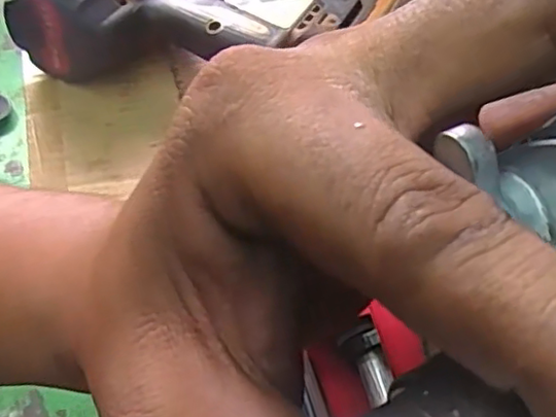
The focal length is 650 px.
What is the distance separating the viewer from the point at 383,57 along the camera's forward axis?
0.110 m

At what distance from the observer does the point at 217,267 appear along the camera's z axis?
0.110 meters

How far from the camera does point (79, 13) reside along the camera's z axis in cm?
41.0

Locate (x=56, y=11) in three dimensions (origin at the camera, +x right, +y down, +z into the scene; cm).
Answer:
(-14.1, -12.8, 41.5)

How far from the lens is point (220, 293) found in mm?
111

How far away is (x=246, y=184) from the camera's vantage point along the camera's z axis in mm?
98

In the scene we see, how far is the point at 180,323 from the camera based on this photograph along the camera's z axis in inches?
4.48

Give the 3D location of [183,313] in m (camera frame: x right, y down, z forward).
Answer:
(-0.015, 0.017, 0.114)

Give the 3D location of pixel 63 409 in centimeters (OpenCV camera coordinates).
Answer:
(-31.6, 29.3, 104.4)

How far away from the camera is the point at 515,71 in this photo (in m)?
0.099

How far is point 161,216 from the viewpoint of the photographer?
11.4cm

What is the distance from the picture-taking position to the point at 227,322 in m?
0.111

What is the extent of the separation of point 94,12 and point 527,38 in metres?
0.366
